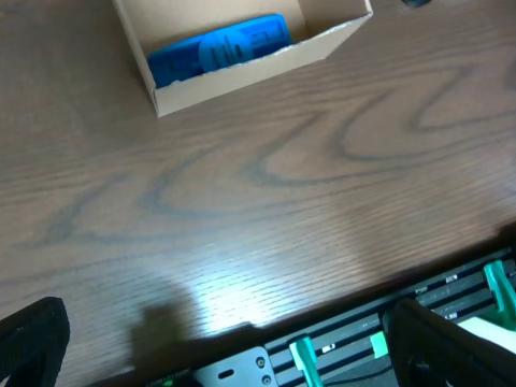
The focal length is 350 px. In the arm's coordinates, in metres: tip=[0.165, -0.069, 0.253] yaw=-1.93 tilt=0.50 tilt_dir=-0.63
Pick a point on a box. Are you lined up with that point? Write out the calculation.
Box: pixel (161, 22)
Where the gripper would land: (185, 234)
Offset right in the image ~ -0.028 m
Offset up in the image ~ 0.216 m
Image right, in the arm's axes = (cos(yaw), sin(yaw)) = (cos(-1.93), sin(-1.93)) = (-0.352, -0.936)
Image up, in the arm's axes = (-sin(yaw), cos(yaw)) = (0.936, -0.352)
Move = offset right * image right + offset up * image up = -0.028 * (-0.352, -0.936) + 0.216 * (0.936, -0.352) = (0.212, -0.050) m
Goal = tip + move = (0.165, -0.069) + (0.212, -0.050) = (0.377, -0.119) m
Length of the move = sqrt(0.212**2 + (-0.050)**2) = 0.218 m
Lined up (within 0.02 m)? 0.218 >= 0.02, so no
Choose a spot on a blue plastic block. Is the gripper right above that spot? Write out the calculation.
Blue plastic block: pixel (242, 42)
Where the gripper would land: (185, 234)
Offset right in the image ~ 0.052 m
Offset up in the image ~ 0.189 m
Image right, in the arm's axes = (cos(yaw), sin(yaw)) = (cos(-1.93), sin(-1.93)) = (-0.352, -0.936)
Image up, in the arm's axes = (-sin(yaw), cos(yaw)) = (0.936, -0.352)
Move = offset right * image right + offset up * image up = 0.052 * (-0.352, -0.936) + 0.189 * (0.936, -0.352) = (0.159, -0.115) m
Goal = tip + move = (0.165, -0.069) + (0.159, -0.115) = (0.324, -0.184) m
Length of the move = sqrt(0.159**2 + (-0.115)**2) = 0.196 m
Lined up (within 0.02 m)? 0.196 >= 0.02, so no
